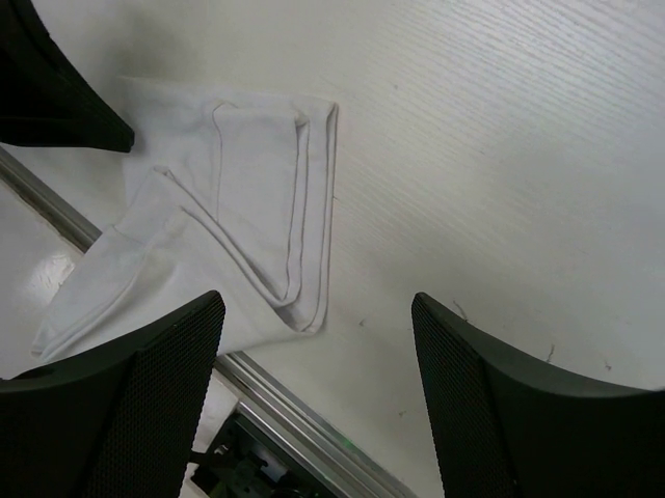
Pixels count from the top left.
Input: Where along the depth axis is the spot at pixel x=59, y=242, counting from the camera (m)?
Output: ~0.397 meters
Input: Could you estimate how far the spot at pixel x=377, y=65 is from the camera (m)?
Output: ~0.253 meters
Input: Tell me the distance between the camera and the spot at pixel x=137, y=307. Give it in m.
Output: ~0.320 meters
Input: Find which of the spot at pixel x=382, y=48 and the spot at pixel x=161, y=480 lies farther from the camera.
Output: the spot at pixel x=382, y=48
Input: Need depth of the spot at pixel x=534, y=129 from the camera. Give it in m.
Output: ~0.227 meters
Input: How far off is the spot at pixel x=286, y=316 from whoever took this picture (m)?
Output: ~0.318 meters
